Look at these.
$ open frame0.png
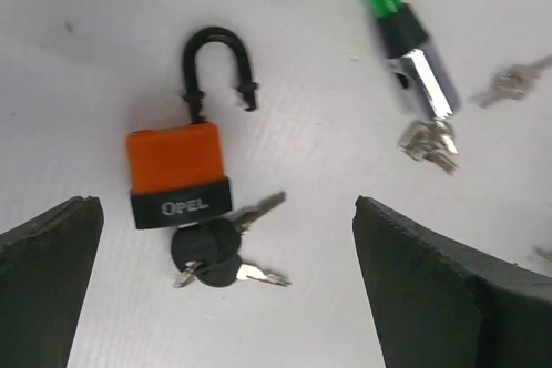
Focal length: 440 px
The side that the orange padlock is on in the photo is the left.
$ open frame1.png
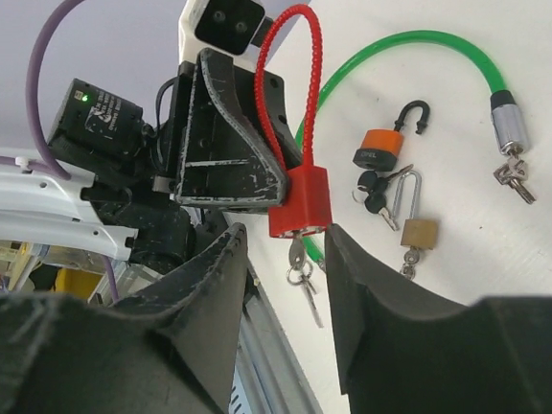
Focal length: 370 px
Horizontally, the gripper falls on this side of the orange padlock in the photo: left
